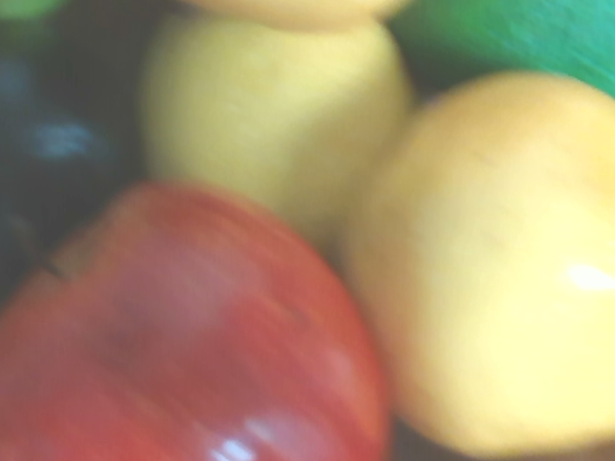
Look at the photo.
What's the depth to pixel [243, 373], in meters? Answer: ~0.174 meters.
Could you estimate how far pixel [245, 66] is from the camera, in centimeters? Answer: ~21.5 centimeters.
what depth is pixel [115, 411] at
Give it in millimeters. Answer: ~169 millimeters.
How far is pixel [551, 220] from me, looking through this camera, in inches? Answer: ~7.5 inches.
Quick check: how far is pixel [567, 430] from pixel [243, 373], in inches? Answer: ~2.6 inches.
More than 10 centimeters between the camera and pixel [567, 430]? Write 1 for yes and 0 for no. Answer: 1
